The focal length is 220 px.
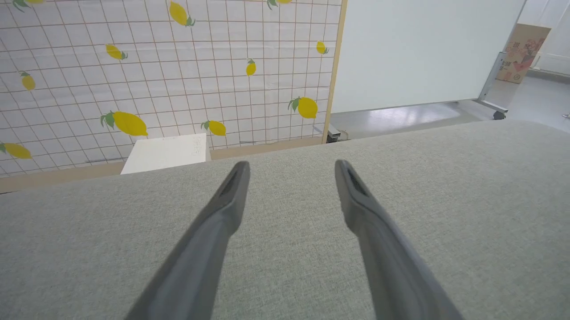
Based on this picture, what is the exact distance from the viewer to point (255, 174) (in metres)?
0.27

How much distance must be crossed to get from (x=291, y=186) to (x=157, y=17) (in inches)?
23.35

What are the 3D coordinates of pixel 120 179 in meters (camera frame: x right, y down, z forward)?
(-0.196, 0.033, 0.257)

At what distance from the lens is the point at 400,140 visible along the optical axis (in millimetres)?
343

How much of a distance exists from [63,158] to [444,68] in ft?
5.62

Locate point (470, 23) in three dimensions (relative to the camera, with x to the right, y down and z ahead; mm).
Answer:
(934, -642, 1031)

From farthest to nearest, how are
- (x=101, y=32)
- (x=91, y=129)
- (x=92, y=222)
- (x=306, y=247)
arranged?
(x=91, y=129) > (x=101, y=32) > (x=92, y=222) > (x=306, y=247)

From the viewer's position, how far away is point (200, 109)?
71.3 centimetres

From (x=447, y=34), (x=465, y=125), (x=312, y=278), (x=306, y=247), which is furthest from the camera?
(x=447, y=34)

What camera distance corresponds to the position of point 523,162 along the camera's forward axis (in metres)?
0.29

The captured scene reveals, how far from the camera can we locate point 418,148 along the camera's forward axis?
322mm

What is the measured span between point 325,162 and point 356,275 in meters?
0.15

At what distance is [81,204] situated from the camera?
220 mm

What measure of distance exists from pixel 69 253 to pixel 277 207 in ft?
0.60

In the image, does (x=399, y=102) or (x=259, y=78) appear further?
(x=399, y=102)

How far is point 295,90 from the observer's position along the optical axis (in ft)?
2.53

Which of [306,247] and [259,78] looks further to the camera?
[259,78]

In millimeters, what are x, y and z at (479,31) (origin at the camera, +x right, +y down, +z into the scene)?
(1018, -628, 1073)

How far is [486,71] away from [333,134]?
113.1cm

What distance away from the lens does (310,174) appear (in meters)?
0.26

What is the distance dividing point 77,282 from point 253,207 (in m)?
0.14

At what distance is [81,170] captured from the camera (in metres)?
0.71

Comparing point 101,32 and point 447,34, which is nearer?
point 101,32
